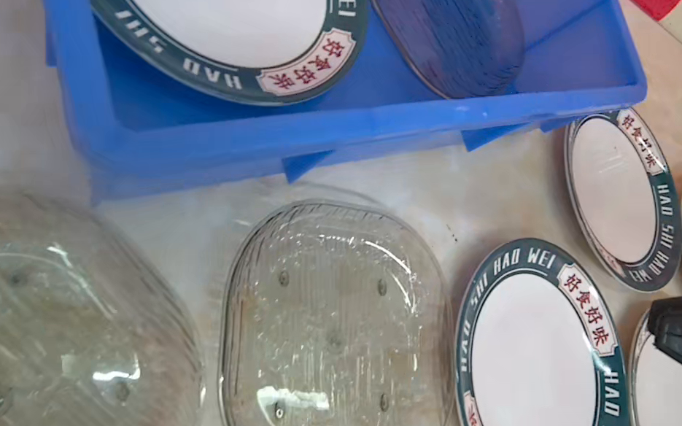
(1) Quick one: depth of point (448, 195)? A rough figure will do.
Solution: 35 cm
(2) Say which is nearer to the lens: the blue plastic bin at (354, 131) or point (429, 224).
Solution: the blue plastic bin at (354, 131)
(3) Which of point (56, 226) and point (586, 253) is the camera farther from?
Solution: point (586, 253)
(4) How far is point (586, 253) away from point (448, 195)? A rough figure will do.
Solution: 16 cm
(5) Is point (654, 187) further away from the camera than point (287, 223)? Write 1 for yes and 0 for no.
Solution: 1
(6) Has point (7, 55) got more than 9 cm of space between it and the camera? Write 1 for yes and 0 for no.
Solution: 1
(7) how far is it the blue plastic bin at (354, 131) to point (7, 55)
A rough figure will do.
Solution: 17 cm
